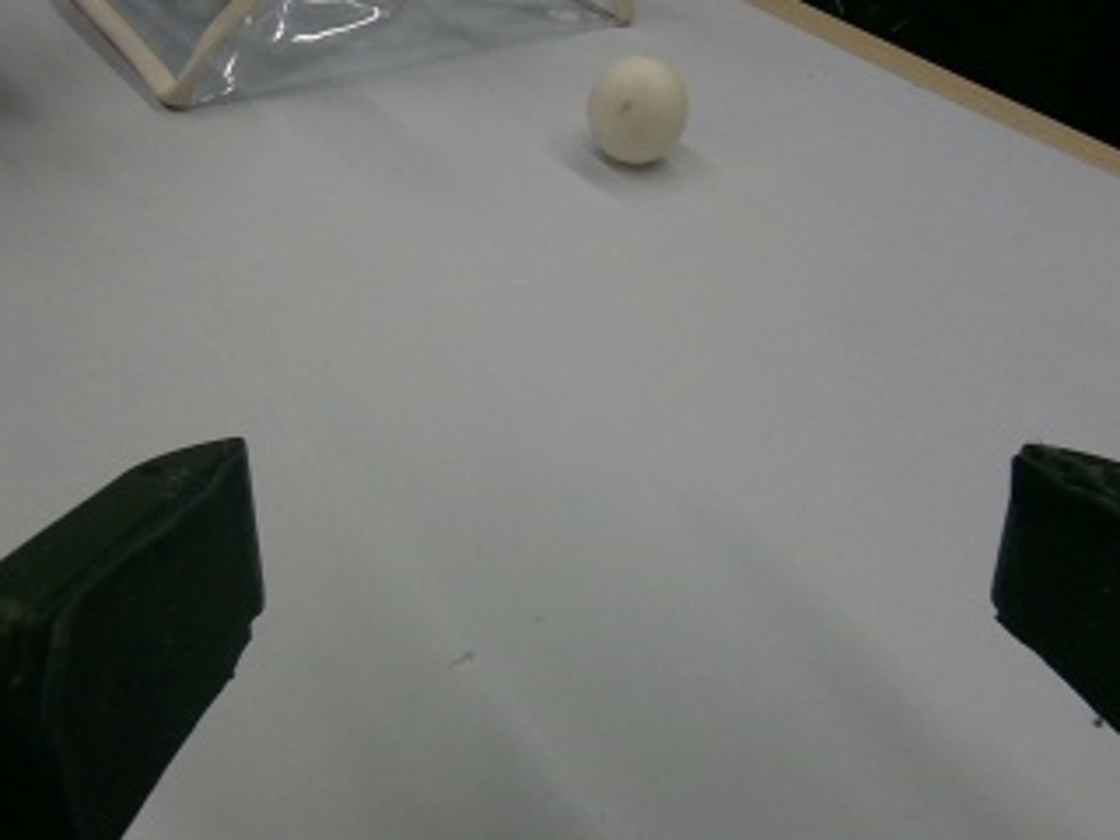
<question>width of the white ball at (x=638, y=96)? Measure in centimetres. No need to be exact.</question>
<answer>Around 4 cm across.</answer>
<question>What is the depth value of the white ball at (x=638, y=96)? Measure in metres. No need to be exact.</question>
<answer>About 0.28 m from the camera.</answer>
